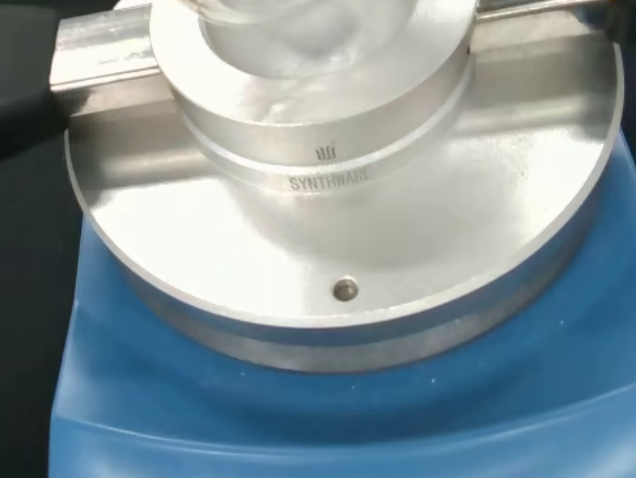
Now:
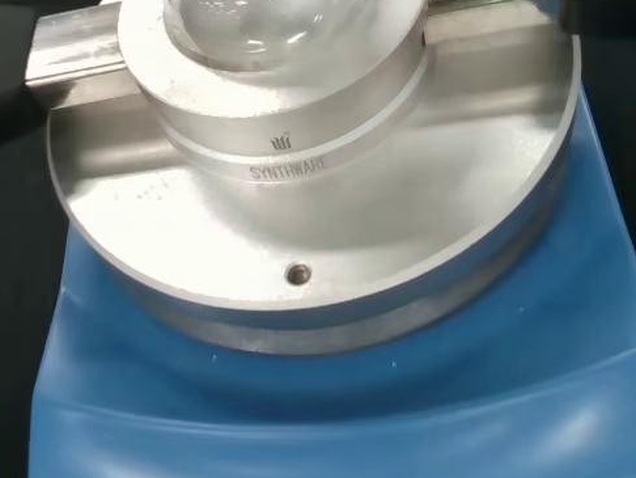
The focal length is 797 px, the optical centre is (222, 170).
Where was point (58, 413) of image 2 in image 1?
[77, 433]
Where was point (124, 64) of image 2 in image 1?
[159, 70]
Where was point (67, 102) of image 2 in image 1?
[90, 108]
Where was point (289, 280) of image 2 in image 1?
[335, 296]
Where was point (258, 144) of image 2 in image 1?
[301, 154]
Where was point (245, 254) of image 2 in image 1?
[285, 268]
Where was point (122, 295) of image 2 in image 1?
[142, 309]
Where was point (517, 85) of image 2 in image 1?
[559, 95]
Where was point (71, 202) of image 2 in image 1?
[94, 212]
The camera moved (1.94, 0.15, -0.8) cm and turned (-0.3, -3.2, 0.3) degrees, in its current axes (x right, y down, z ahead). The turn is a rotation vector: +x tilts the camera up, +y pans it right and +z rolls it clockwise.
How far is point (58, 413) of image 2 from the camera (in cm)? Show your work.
In image 1: (77, 433)
Lens distortion: small
With the camera's turn undone = (77, 433) rotated by (0.3, 3.2, -0.3) degrees = (124, 427)
Parallax in x = 124 - 58 = 66 px
Pixels from centre = 124 - 222 = -98 px
Depth = (focal length × move right - pixels from centre × move ahead) / parallax = (797 × 1.94 - (-98) × (-0.8)) / 66 = (1546.18 - 78.4) / 66 = 1467.78 / 66 = 22.2 cm
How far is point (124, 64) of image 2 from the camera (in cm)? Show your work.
In image 1: (159, 70)
Lens distortion: small
With the camera's turn undone = (159, 70) rotated by (0.3, 3.2, -0.3) degrees = (203, 66)
Parallax in x = 203 - 124 = 79 px
Pixels from centre = 203 - 222 = -19 px
Depth = (focal length × move right - pixels from centre × move ahead) / parallax = (797 × 1.94 - (-19) × (-0.8)) / 79 = (1546.18 - 15.2) / 79 = 1530.98 / 79 = 19.4 cm
